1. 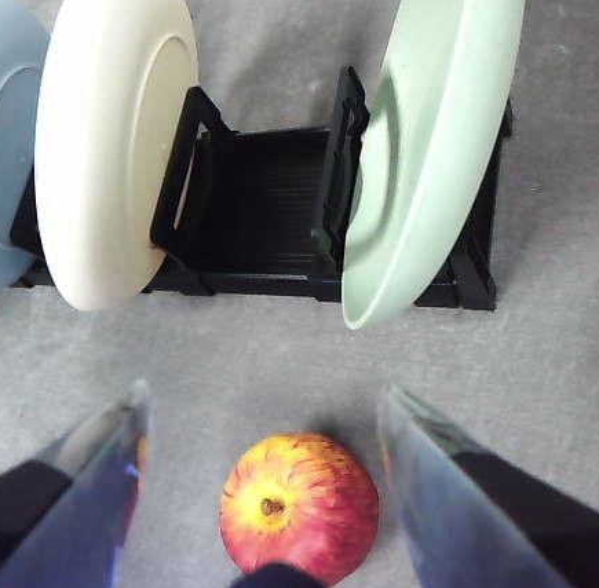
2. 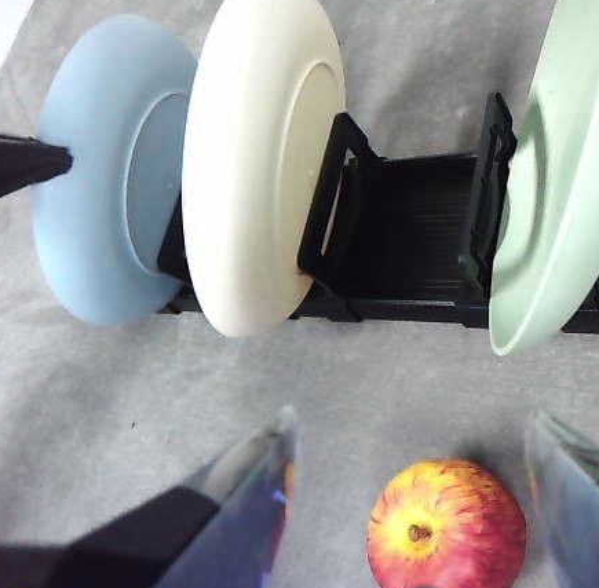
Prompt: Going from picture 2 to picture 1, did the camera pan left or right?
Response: Right

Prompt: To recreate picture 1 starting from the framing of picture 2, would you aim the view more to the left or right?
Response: Right

